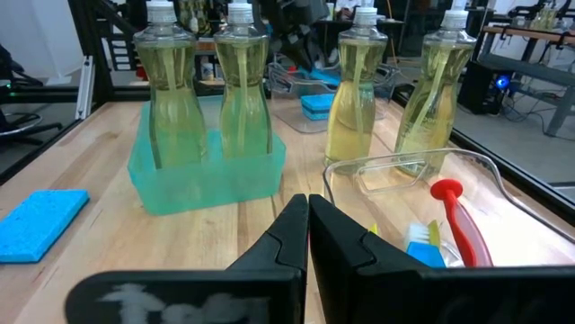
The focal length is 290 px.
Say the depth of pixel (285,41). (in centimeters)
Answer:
It's roughly 53.0 centimeters from the lens.
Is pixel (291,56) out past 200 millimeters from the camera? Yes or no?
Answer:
yes
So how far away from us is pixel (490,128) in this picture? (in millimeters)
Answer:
Approximately 2953 millimeters.
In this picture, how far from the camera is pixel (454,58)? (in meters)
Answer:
Its depth is about 0.366 meters.
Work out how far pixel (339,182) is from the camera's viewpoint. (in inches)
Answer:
That's 16.8 inches.
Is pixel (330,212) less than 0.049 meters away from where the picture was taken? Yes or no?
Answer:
no
